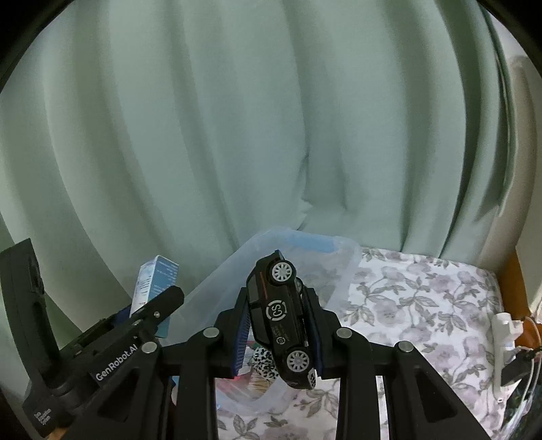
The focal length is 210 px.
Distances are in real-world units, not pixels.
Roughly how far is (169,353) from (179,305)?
0.309 ft

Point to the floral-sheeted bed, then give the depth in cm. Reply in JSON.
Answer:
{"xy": [423, 305], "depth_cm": 34.7}

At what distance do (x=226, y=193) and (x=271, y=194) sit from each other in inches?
4.62

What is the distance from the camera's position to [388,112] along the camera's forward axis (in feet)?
1.012

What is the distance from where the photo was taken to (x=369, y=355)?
0.060 meters

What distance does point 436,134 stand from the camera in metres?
0.249

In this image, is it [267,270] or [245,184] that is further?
[245,184]

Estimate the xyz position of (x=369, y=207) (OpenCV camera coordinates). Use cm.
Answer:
(22.3, -7.2, 44.8)

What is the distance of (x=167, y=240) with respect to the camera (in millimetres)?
389

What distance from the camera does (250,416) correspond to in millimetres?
150

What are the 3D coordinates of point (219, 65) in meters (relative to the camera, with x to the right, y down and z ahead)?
(-0.118, -0.372, 0.319)

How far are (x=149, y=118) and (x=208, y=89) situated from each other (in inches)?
6.27

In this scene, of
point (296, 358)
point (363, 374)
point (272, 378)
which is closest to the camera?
point (363, 374)

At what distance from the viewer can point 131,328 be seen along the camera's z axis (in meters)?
0.098

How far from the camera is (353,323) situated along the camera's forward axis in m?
0.373

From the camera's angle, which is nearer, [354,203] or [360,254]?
[360,254]

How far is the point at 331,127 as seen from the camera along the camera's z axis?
36.3 centimetres

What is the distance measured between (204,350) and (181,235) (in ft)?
1.256
